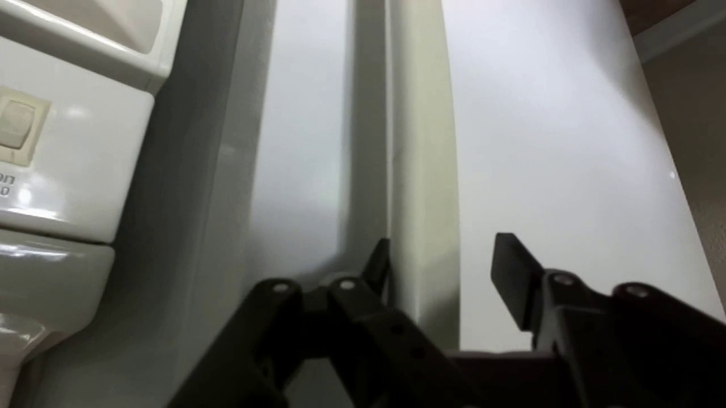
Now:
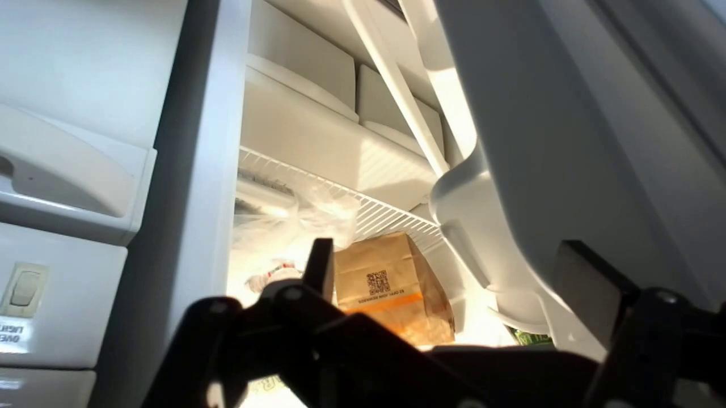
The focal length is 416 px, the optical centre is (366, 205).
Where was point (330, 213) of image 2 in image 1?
hidden
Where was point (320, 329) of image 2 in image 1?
on the gripper
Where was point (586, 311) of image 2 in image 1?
on the gripper
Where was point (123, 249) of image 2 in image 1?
[149, 96]
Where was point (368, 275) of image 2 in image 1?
hidden
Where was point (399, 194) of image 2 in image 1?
hidden
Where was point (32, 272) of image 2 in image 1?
[25, 105]
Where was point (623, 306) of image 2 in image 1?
on the gripper
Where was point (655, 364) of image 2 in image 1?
on the gripper
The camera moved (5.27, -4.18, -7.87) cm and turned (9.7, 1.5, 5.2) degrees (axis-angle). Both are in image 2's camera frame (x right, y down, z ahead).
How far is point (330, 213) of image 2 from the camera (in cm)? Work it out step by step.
Same point in image 1: hidden, so can't triangulate
Depth ≈ 80.8 cm
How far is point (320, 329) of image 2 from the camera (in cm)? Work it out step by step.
Same point in image 1: it moves with the camera, so can't triangulate
Depth ≈ 9.5 cm
